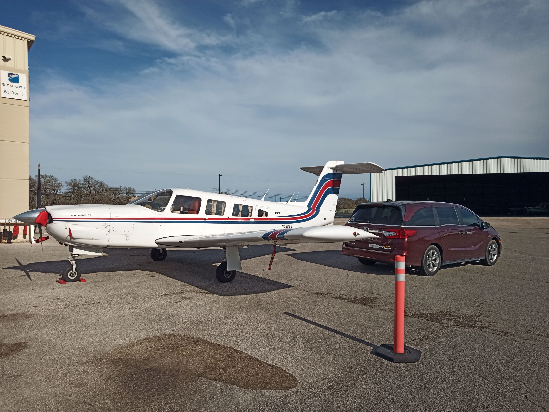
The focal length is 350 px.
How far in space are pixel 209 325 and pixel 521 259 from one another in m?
10.1

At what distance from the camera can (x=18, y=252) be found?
1202 cm

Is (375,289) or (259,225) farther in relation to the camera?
(259,225)

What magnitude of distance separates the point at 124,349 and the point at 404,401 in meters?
2.94

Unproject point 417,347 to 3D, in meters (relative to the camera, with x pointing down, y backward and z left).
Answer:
(1.62, -3.96, -1.64)

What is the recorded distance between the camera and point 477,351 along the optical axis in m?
3.80

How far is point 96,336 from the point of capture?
4.28 metres

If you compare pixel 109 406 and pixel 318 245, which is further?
pixel 318 245

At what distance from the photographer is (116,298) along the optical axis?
20.0 feet

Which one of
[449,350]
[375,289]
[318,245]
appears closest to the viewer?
[449,350]

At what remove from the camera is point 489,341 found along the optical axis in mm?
4109

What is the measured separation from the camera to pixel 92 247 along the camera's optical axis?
742cm

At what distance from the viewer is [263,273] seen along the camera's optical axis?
332 inches

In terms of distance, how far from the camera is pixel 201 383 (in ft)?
10.3

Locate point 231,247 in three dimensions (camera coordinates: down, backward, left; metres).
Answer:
(0.89, -7.44, 0.93)

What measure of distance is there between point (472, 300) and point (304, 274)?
11.8ft

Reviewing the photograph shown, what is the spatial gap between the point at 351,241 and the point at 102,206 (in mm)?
5508

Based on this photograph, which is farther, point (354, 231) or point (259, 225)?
point (259, 225)

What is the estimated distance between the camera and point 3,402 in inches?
111

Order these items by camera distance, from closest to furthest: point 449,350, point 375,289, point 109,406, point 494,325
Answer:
point 109,406
point 449,350
point 494,325
point 375,289

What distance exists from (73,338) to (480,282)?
7418 mm

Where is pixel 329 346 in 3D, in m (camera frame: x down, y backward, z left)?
(1.61, -3.97, -0.63)

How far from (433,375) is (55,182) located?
43.4m
